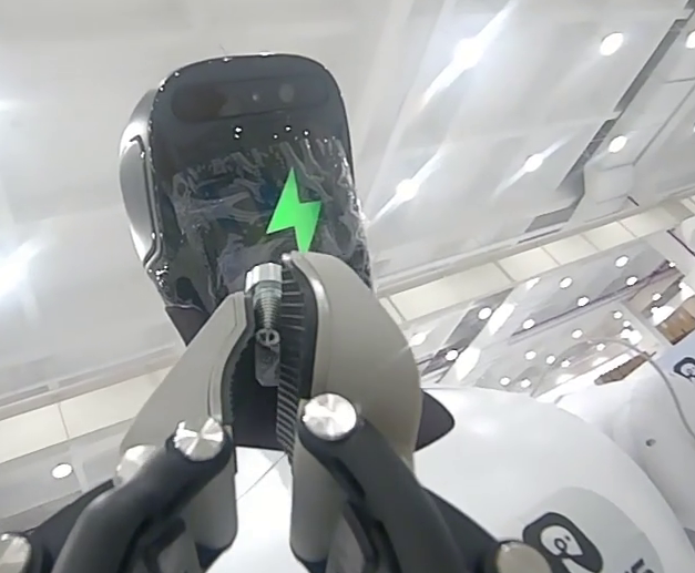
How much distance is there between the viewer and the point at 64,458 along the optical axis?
15.132 feet

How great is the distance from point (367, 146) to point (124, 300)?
255.7 centimetres

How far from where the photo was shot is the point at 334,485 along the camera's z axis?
86mm

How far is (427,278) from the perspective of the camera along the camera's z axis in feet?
19.618

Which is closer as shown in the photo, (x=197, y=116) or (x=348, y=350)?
(x=348, y=350)

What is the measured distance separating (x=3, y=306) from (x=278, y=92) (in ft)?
15.396

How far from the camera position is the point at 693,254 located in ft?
21.197

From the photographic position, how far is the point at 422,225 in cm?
576.1

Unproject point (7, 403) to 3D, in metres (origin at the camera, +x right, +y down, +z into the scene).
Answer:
(-3.103, 1.103, 4.470)

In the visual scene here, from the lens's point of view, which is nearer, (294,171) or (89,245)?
(294,171)

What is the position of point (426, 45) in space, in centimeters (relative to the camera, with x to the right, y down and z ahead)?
(64.8, -189.0, 435.3)

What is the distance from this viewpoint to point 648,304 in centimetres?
680.9

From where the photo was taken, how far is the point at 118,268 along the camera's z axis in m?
4.348

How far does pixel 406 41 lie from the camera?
4.284m

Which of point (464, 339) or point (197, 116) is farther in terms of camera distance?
point (464, 339)

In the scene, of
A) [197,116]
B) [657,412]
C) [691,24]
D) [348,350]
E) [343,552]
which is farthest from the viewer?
[691,24]

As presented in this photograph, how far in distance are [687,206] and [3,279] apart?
7.280 meters

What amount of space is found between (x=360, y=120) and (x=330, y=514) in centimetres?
467.1

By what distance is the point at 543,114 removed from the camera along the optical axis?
536.5 cm

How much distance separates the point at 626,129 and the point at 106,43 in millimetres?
5180

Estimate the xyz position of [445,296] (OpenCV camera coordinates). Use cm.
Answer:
(105.1, 10.2, 578.9)

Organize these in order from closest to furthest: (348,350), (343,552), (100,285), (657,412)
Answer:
(343,552), (348,350), (657,412), (100,285)

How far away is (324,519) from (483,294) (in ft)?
19.586
